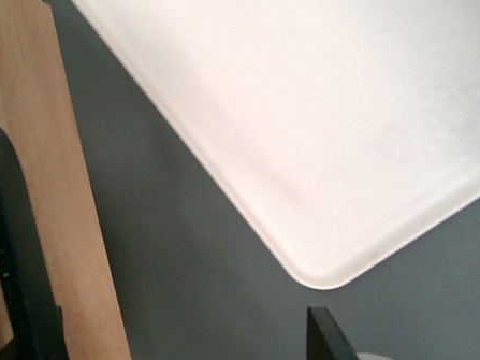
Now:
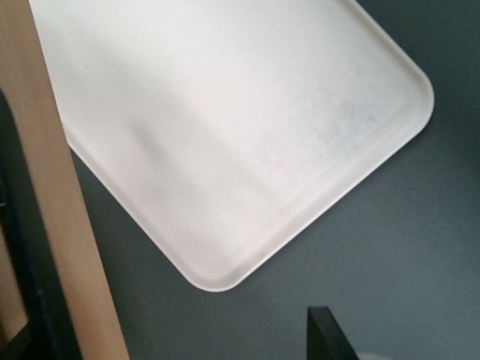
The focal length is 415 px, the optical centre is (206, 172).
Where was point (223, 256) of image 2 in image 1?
[331, 253]
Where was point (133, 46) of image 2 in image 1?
[249, 22]
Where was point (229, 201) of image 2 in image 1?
[343, 195]
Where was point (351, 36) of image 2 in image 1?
out of view
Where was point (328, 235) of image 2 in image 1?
[450, 239]
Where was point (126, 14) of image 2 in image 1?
out of view
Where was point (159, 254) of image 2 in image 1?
[260, 246]
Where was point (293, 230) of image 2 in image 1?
[412, 230]
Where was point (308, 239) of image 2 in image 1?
[428, 241]
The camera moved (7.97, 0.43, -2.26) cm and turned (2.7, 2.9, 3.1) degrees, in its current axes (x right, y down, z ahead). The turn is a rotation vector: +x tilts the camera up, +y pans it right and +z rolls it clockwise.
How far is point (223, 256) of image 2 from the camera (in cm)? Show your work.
In image 1: (331, 253)
Lens distortion: small
With the camera's turn undone = (331, 253) rotated by (-2.7, -2.9, -3.1) degrees = (314, 266)
Parallax in x = 314 - 223 = 91 px
Pixels from centre = 314 - 206 = 108 px
Depth = (focal length × move right - pixels from centre × move ahead) / parallax = (415 × 7.97 - 108 × (-2.26)) / 91 = (3307.55 - (-244.08)) / 91 = 3551.63 / 91 = 39.0 cm
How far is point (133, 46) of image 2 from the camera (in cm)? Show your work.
In image 1: (249, 22)
Lens distortion: small
With the camera's turn undone = (249, 22) rotated by (-2.7, -2.9, -3.1) degrees = (220, 43)
Parallax in x = 220 - 133 = 87 px
Pixels from centre = 220 - 206 = 14 px
Depth = (focal length × move right - pixels from centre × move ahead) / parallax = (415 × 7.97 - 14 × (-2.26)) / 87 = (3307.55 - (-31.64)) / 87 = 3339.19 / 87 = 38.4 cm
